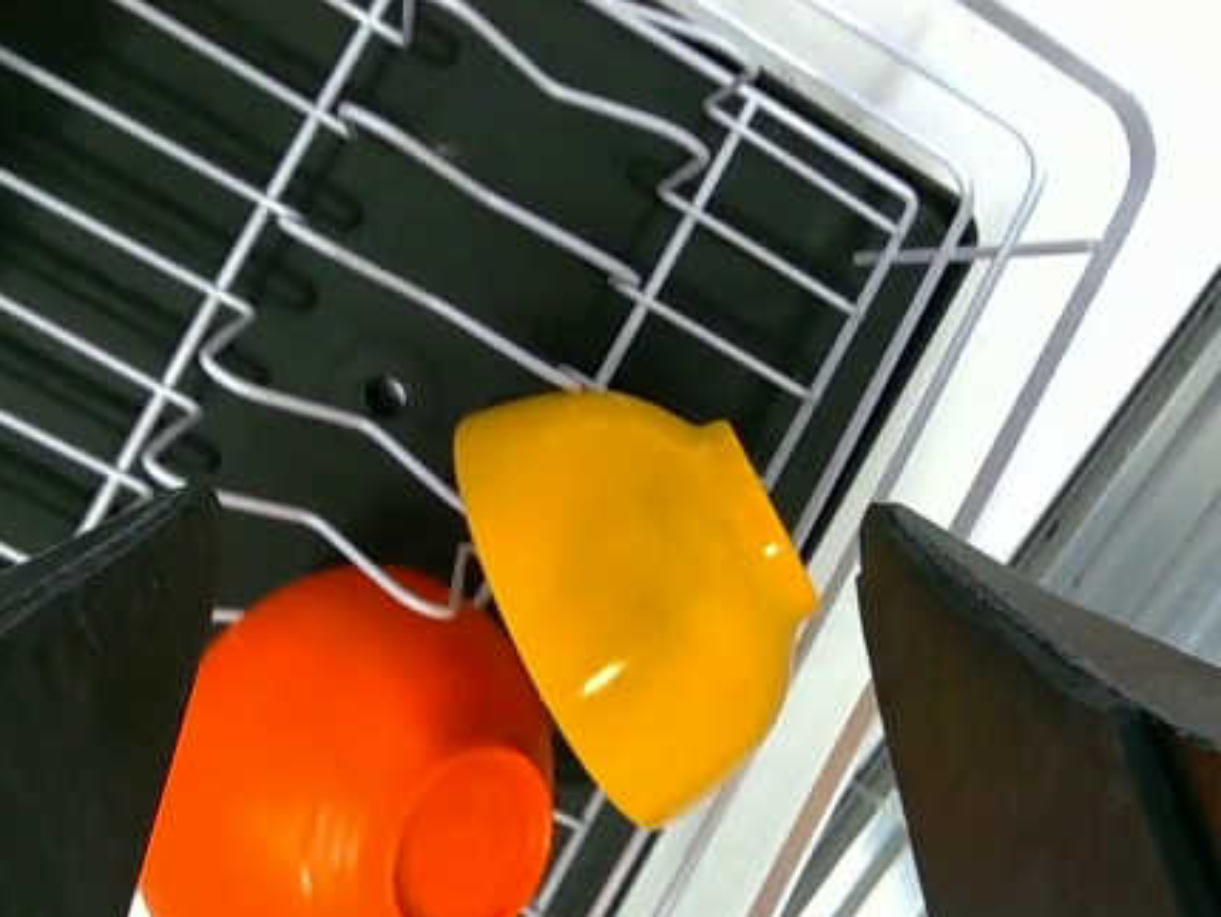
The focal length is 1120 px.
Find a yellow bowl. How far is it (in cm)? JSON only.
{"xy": [628, 594], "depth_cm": 23.9}
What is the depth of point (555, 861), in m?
0.34
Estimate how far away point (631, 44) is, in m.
0.36
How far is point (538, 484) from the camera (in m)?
0.25
